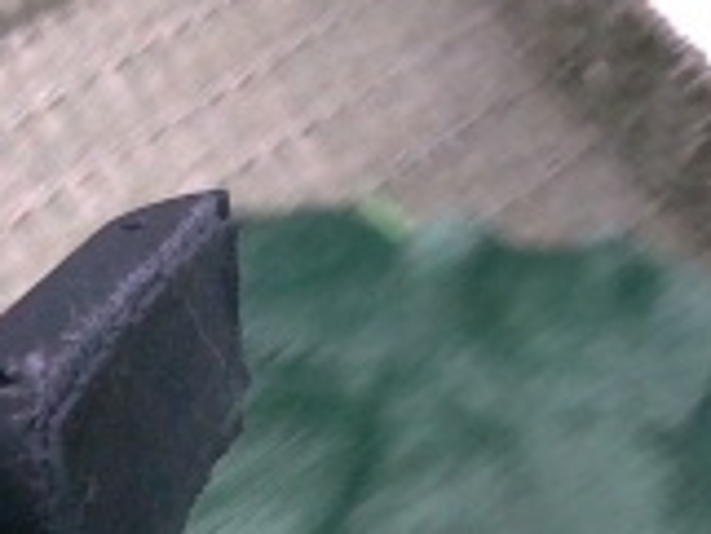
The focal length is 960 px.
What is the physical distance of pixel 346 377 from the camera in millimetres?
234

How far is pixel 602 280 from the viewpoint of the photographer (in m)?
0.23

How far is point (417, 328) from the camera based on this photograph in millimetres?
236

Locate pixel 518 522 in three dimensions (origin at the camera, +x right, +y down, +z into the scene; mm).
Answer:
(37, 57, 217)

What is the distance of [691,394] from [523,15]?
0.351 ft

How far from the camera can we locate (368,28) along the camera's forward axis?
0.897 ft

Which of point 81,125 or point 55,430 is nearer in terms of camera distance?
point 55,430

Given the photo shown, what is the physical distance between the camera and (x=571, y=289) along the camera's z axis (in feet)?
0.77

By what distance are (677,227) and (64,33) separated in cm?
18.4

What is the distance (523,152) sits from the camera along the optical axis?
0.25m

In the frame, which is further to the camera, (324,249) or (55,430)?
(324,249)

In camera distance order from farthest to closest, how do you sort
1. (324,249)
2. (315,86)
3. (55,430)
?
(315,86)
(324,249)
(55,430)

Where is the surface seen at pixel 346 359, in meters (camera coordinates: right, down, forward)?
(-0.001, 0.022, 0.235)

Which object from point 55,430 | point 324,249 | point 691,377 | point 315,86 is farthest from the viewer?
point 315,86

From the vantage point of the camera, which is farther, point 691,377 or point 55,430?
point 691,377

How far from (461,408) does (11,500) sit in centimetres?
16.3

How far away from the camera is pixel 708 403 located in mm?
220

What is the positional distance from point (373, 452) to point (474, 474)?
0.02 m

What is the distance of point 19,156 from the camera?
28.0 centimetres

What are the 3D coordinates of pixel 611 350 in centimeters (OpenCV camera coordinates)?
(6.2, 2.0, 22.7)

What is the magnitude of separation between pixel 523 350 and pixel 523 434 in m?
0.02

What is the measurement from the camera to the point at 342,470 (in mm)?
225

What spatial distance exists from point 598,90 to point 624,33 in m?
0.03
